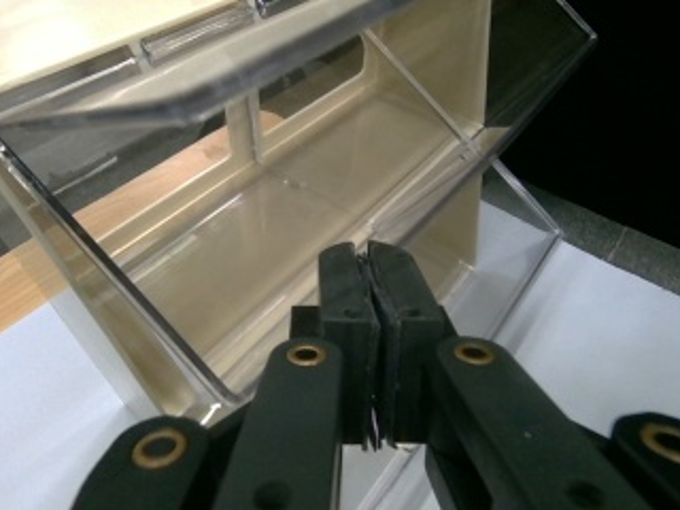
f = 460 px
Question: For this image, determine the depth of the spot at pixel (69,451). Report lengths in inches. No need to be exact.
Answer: Around 11 in.

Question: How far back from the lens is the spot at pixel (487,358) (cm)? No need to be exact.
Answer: Around 7 cm.

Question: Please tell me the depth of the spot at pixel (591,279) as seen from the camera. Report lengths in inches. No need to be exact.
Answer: Around 16 in.

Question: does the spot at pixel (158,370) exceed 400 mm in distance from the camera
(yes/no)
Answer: No.

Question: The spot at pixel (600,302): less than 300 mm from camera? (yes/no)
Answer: No.

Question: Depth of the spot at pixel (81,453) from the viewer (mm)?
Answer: Around 283 mm.

